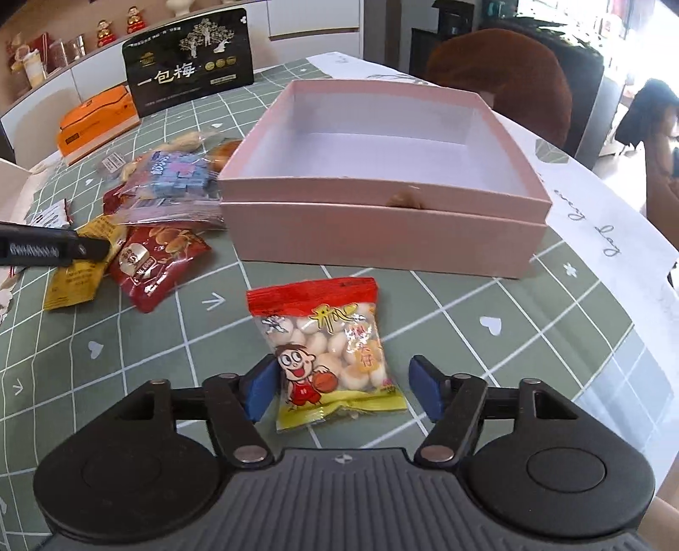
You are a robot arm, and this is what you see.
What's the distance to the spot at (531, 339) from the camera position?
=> 0.174 m
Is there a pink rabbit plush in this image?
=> no
